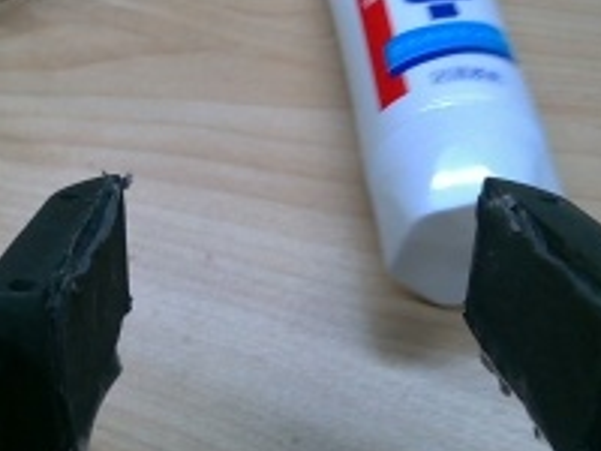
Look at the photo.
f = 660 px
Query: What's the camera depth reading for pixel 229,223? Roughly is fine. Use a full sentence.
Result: The camera's distance to pixel 229,223 comes out to 17 cm.
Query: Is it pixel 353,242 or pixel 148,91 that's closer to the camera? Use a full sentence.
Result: In the depth comparison of pixel 353,242 and pixel 148,91, the closer one is pixel 353,242.
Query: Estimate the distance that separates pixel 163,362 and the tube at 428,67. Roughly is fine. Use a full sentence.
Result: The straight-line distance between pixel 163,362 and the tube at 428,67 is 9 cm.
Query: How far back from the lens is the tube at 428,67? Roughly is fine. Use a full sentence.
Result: In this image, the depth of the tube at 428,67 is roughly 14 cm.
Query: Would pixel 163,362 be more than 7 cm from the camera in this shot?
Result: Yes
